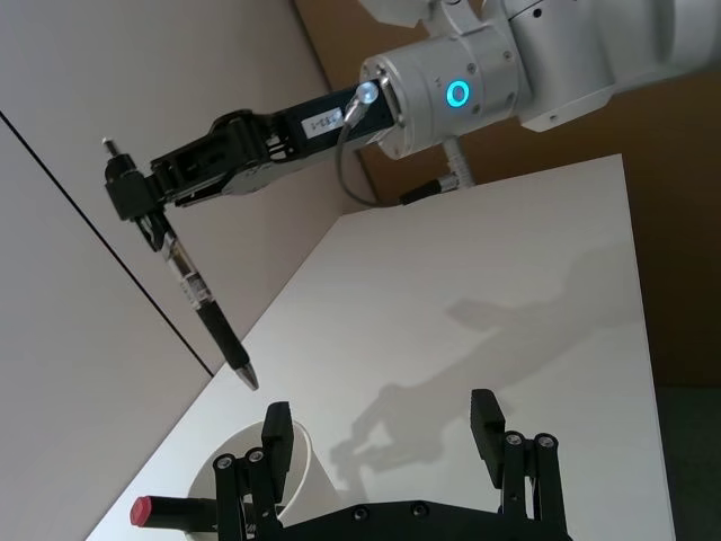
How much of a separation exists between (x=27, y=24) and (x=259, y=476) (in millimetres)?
539

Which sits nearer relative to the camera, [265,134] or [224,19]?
[265,134]

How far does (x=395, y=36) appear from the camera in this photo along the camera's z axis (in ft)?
2.461

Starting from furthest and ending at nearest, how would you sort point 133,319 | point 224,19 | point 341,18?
point 341,18, point 224,19, point 133,319

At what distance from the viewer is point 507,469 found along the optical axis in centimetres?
14.4

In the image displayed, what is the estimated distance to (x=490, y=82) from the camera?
244mm

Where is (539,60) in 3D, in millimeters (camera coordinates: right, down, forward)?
(101, -117, 252)

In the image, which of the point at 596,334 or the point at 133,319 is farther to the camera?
the point at 133,319

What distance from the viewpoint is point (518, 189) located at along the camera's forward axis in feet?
2.411

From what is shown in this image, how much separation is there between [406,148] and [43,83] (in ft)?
1.428

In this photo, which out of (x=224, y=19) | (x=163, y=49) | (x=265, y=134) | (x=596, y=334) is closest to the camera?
(x=265, y=134)

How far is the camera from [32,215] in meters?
0.444

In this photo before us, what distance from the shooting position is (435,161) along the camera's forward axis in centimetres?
87.5

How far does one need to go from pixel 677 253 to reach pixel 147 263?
0.872 meters

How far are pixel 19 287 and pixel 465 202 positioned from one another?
62.6 cm

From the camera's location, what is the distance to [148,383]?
0.527 meters

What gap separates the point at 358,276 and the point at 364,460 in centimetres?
32.6

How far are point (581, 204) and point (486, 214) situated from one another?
13.9cm

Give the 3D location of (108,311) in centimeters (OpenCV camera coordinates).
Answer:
(-28.7, 5.4, 49.8)

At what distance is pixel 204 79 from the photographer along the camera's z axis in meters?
0.630

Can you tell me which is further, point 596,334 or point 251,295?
point 251,295

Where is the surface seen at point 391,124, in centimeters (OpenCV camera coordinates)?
(1.6, -7.5, 23.9)

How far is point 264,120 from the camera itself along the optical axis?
0.213 meters
